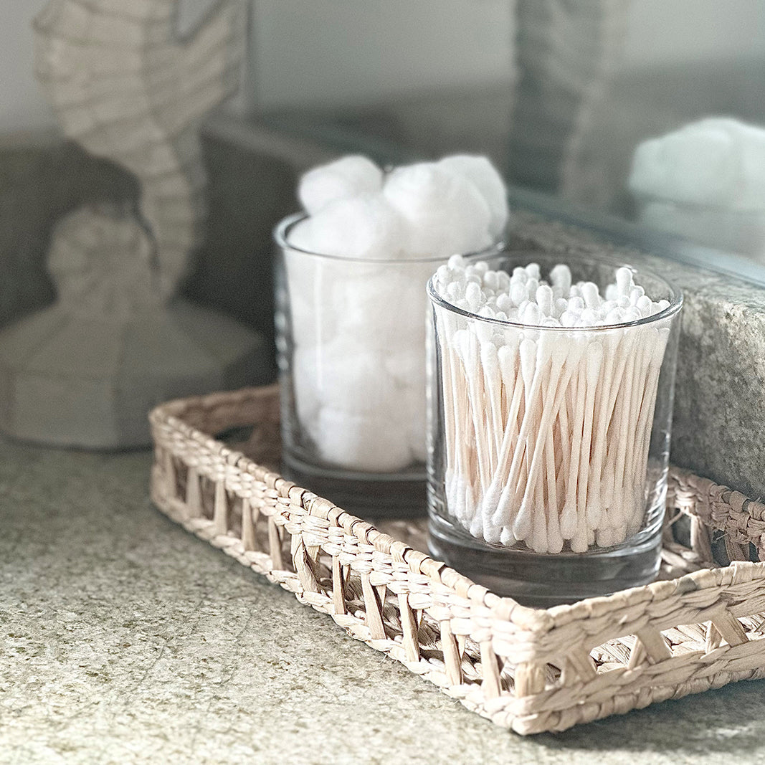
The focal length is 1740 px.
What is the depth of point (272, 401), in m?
0.713
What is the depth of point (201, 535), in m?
0.647
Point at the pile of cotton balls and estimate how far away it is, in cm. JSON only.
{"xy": [376, 295], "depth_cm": 62.5}
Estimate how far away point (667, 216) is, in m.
0.690
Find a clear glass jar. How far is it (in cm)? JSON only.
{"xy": [550, 442], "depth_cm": 55.7}
